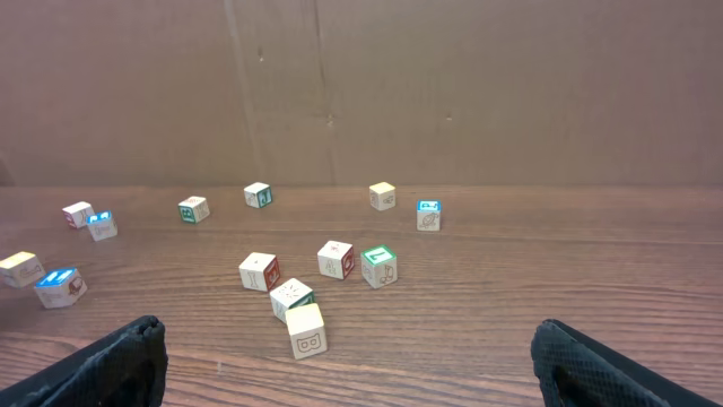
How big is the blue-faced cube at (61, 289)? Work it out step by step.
Real size: about 4.4 cm
Edges: (51, 271), (70, 305)
Apparent size = sqrt((70 - 51)^2 + (305 - 271)^2) = 39 px
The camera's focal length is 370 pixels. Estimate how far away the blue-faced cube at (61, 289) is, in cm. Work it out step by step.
Distance = focal length * real size / apparent size = 370 * 4.4 / 39 = 41.7 cm
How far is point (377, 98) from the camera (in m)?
0.574
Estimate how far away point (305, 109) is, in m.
0.603
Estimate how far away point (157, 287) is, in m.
0.422
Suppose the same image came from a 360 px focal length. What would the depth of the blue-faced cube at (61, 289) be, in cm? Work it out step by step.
Distance = focal length * real size / apparent size = 360 * 4.4 / 39 = 40.6 cm
